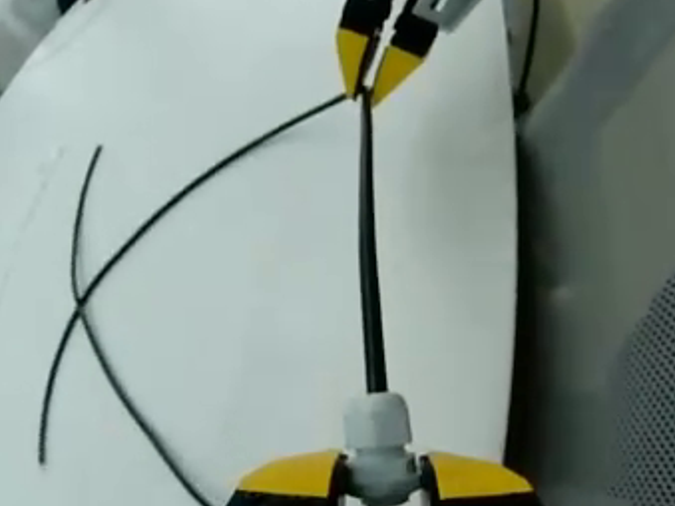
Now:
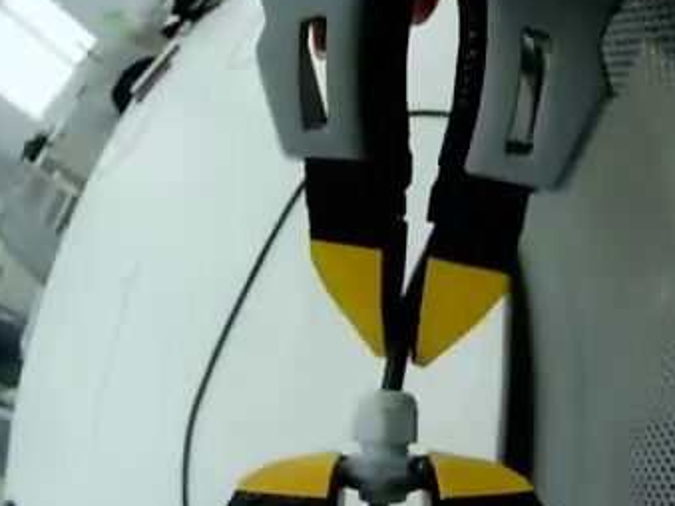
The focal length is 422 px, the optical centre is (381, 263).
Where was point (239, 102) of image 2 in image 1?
[207, 2]
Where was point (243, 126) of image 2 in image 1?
[209, 23]
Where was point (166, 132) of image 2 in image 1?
[113, 28]
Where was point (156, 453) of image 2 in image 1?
[58, 371]
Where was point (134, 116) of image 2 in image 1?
[77, 15]
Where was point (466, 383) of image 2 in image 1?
[473, 292]
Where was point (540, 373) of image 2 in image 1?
[552, 289]
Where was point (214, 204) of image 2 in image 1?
[163, 93]
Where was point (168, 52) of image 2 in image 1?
out of view
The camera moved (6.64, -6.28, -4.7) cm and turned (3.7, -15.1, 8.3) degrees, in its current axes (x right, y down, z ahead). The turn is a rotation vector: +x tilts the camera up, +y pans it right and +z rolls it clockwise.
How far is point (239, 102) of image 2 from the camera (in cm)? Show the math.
Match in image 1: (207, 2)
Lens distortion: too large to triangulate
Depth by eye ≈ 65.6 cm
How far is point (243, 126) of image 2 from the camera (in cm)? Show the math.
Match in image 1: (209, 23)
Lens distortion: too large to triangulate
Depth by eye ≈ 60.6 cm
